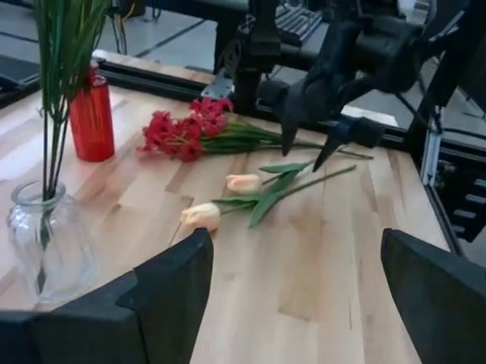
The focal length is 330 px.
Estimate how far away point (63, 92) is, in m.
0.234
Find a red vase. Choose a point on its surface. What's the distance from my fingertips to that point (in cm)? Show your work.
Where the fingertips would meet: at (299, 242), depth ≈ 11.0 cm
Red vase: at (91, 121), depth ≈ 44.2 cm
Ahead = object depth − fingertip depth = 44.2 − 11.0 = 33.2 cm
Right of the fingertips ≈ -25.1 cm
Down from the fingertips ≈ -10.5 cm
Distance = √(ahead² + right² + down²) = √(33.2² + (-25.1)² + (-10.5)²) = 42.9 cm
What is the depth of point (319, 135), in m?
0.654
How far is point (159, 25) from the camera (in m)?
3.979
